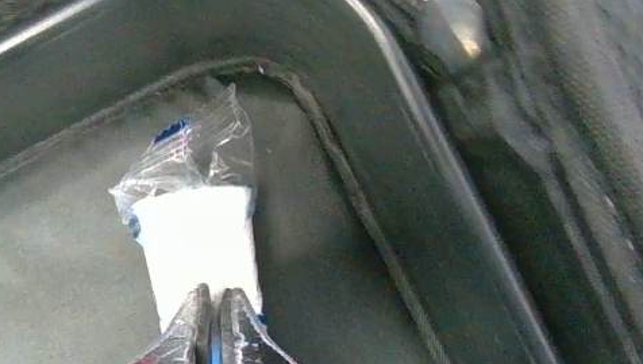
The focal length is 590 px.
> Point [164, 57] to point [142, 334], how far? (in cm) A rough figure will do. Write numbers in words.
Eight centimetres.
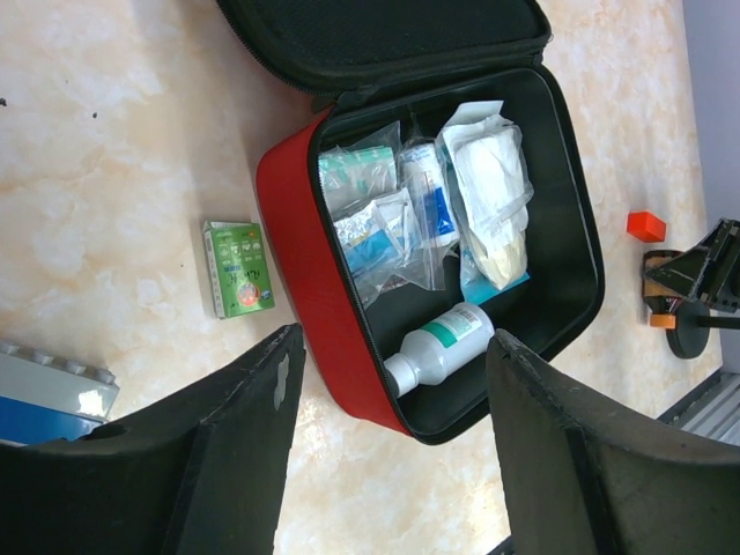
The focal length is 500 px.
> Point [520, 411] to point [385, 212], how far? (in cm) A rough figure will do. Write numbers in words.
Twenty-eight centimetres.
